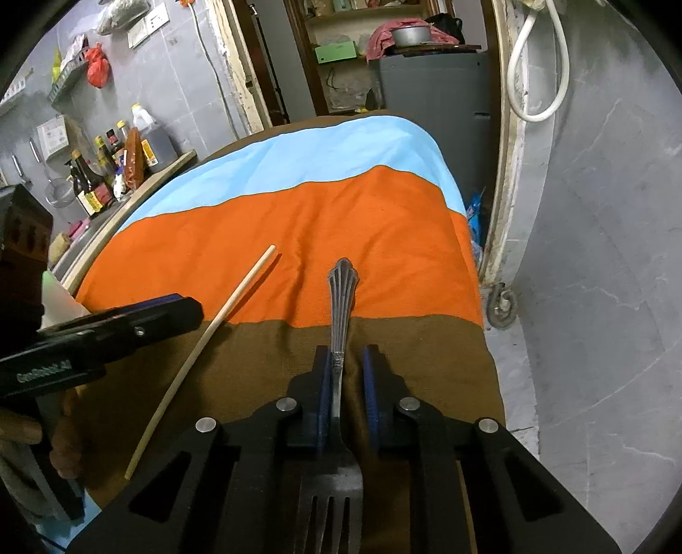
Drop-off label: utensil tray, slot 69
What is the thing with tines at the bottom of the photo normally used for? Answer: It is normally used for picking up food and eating it.
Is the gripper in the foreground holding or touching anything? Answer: Its jaws are on either side of a metal fork, but it's not clear whether they are gripping it.
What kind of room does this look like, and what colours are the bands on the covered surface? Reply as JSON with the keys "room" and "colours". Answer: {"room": "kitchen", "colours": ["light blue", "orange", "brown"]}
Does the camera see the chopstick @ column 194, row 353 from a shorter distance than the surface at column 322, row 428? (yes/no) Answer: no
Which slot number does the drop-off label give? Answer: Slot 69
